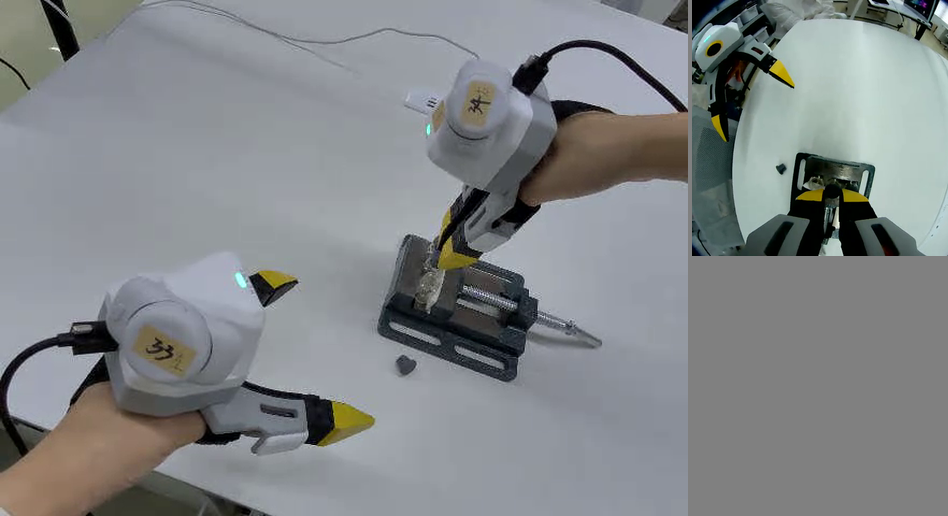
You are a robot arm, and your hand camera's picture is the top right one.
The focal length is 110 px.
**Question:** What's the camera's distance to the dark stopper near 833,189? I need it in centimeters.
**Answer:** 11 centimeters.

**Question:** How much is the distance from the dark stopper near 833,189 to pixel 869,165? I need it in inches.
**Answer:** 3 inches.

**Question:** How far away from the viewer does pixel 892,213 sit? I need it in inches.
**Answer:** 6 inches.

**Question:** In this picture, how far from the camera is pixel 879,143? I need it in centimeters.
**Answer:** 18 centimeters.

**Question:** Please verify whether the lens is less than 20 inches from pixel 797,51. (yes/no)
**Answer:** Yes.

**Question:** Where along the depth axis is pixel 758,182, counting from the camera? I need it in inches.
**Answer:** 8 inches.

